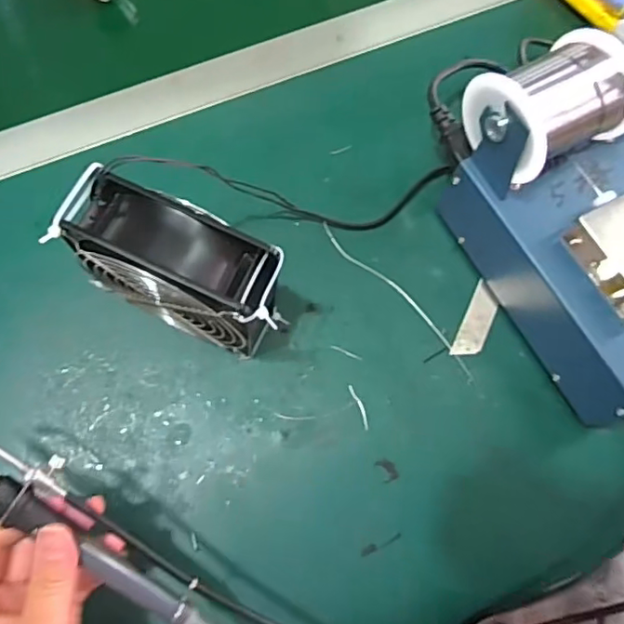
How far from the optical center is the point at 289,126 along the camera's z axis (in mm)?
446

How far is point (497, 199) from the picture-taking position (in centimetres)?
36.9

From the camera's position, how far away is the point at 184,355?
394 millimetres

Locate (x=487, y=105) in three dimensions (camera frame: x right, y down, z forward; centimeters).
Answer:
(10.1, -12.0, 33.3)

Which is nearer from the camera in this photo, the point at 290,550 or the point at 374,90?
the point at 290,550

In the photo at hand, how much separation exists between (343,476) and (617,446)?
0.178m

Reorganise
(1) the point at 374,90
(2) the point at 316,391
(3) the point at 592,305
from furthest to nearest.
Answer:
(1) the point at 374,90 > (2) the point at 316,391 > (3) the point at 592,305

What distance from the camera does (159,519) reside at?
1.207 ft

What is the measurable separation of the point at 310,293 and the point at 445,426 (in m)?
0.127

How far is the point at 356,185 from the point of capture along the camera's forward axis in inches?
17.13

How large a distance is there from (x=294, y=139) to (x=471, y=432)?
24.8cm

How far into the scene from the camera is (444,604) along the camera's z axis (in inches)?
14.55

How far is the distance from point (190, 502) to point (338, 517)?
94 mm

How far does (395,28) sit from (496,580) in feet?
1.349

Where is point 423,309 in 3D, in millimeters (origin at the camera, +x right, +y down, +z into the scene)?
(78, -3, 419)

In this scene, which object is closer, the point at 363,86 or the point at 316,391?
the point at 316,391

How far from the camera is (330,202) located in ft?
1.416

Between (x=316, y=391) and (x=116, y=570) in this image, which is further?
(x=316, y=391)

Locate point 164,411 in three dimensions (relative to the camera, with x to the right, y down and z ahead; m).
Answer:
(-0.100, 0.066, 0.386)

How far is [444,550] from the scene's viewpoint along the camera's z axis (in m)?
0.378

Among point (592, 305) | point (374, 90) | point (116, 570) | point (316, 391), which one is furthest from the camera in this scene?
point (374, 90)

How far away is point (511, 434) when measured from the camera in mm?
402

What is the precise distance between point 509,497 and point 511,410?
0.054m
